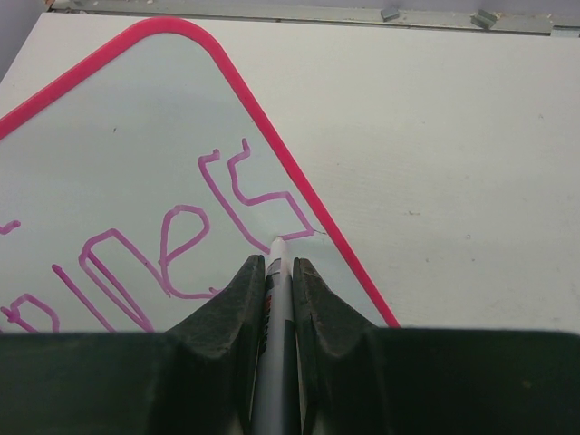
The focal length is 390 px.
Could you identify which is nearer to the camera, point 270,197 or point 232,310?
point 232,310

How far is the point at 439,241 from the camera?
32.9 cm

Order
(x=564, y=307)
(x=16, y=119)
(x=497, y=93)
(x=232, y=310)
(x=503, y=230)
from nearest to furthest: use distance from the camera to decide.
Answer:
1. (x=232, y=310)
2. (x=16, y=119)
3. (x=564, y=307)
4. (x=503, y=230)
5. (x=497, y=93)

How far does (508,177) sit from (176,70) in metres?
0.29

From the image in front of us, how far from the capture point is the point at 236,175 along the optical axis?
0.17 m

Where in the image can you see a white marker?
(275,300)

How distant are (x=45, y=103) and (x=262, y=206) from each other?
0.10 m

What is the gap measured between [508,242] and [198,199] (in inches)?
10.28

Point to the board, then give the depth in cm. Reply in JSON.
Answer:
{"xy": [113, 155], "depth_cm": 15.9}

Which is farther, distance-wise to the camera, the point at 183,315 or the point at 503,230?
the point at 503,230

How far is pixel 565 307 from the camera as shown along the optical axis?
11.43 inches

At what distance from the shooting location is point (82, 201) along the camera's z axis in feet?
0.54

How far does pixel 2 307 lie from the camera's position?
172 millimetres

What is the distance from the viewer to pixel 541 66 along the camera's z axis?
368 mm

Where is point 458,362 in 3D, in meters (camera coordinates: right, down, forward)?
(0.014, 0.012, 0.032)

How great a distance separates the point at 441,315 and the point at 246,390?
271 millimetres

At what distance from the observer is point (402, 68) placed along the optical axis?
0.40m

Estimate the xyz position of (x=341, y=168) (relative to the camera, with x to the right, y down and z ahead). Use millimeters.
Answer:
(48, -47, 375)

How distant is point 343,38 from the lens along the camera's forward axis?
0.44 meters
